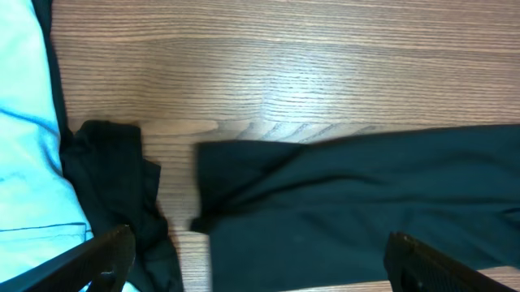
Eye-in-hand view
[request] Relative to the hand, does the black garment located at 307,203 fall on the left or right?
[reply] right
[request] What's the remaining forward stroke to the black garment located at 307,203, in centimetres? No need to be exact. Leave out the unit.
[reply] 19
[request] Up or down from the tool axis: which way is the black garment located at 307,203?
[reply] down
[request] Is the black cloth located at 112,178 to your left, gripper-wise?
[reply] yes
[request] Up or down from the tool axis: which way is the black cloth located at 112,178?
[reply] down
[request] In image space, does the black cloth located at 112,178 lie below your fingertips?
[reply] no
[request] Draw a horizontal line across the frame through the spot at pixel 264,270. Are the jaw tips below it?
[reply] no
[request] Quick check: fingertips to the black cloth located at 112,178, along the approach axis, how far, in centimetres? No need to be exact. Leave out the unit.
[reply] 15
